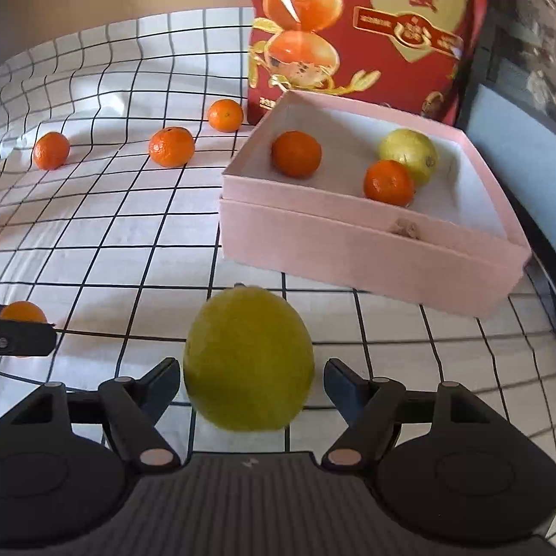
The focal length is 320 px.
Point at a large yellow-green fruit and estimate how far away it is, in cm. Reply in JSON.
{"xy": [248, 358], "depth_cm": 10.8}
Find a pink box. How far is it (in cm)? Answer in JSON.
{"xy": [317, 228], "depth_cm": 18.0}
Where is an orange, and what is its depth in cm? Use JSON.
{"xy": [295, 151], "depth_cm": 26.7}
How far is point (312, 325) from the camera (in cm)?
19.0
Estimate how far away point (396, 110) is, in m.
0.268
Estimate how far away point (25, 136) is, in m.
0.345
